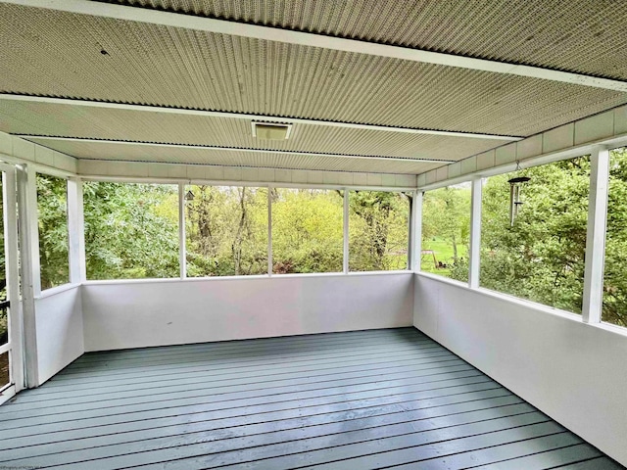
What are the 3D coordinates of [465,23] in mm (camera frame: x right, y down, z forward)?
(590, -822, 1147)

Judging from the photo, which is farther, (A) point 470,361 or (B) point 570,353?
(A) point 470,361

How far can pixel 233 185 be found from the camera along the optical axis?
13.3ft

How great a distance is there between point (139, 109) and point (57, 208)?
7.45 ft

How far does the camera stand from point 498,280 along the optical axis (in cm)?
325

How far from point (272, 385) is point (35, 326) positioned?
93.3 inches

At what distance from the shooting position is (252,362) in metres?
3.40

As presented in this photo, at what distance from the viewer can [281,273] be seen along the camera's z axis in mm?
4328

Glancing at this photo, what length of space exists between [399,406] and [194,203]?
341 cm

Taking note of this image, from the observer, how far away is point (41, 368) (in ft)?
9.56

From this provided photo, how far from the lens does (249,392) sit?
2.80 m

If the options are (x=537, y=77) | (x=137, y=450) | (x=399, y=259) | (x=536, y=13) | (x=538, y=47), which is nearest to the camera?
(x=536, y=13)

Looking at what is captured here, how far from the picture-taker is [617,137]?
6.59 feet

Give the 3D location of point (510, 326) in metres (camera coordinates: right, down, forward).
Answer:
(1.91, 0.88, 2.86)

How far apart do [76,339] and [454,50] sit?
4.55m

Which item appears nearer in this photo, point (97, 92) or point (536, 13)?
point (536, 13)

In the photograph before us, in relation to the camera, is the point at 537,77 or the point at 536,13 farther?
the point at 537,77

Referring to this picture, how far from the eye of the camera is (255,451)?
2.07 meters

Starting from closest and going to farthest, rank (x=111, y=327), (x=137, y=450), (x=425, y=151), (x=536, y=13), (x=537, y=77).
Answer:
(x=536, y=13), (x=537, y=77), (x=137, y=450), (x=425, y=151), (x=111, y=327)

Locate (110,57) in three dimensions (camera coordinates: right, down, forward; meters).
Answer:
(-0.95, -0.83, 1.38)

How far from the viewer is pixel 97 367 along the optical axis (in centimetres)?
326

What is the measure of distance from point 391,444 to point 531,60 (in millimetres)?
2500

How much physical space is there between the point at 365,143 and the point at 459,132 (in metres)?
0.80
